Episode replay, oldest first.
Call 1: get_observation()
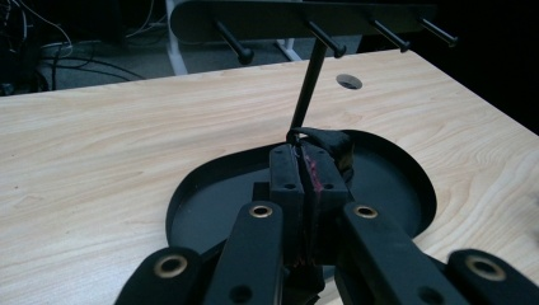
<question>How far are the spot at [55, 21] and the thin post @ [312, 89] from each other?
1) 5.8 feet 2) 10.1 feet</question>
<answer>1)</answer>
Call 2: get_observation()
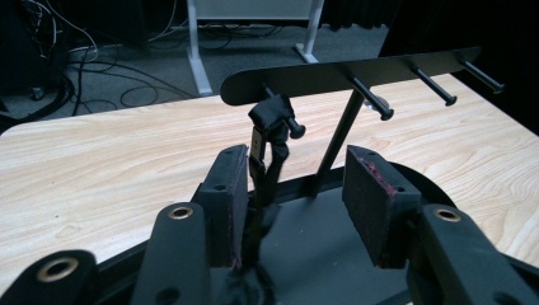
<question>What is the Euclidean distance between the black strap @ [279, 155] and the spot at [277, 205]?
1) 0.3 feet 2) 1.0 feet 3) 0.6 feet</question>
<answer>3)</answer>
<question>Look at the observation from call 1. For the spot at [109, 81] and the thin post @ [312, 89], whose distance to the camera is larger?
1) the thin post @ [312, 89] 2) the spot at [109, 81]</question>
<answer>2)</answer>
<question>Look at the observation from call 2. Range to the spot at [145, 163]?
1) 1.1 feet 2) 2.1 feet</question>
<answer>1)</answer>
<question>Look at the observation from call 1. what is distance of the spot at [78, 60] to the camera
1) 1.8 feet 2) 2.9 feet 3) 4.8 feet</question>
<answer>3)</answer>
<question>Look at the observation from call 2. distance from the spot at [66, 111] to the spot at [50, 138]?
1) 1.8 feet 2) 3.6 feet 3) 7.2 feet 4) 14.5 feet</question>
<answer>2)</answer>
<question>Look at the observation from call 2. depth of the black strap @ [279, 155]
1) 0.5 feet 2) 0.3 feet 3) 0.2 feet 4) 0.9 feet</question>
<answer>1)</answer>
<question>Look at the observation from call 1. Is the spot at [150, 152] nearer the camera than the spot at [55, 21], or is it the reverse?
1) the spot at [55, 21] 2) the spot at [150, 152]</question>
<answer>2)</answer>
